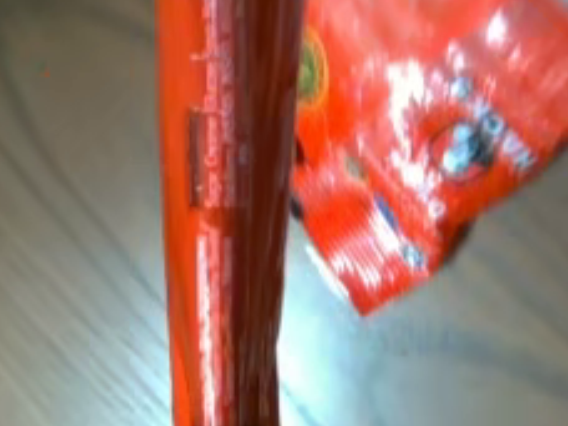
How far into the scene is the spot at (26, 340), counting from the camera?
33.4 cm

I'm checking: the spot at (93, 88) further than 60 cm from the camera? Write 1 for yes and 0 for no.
0

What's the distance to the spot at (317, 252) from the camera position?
27.3 cm

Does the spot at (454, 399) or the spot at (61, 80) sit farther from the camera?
the spot at (61, 80)

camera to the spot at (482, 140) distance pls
24.3 cm

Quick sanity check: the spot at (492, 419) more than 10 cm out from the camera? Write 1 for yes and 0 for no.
1

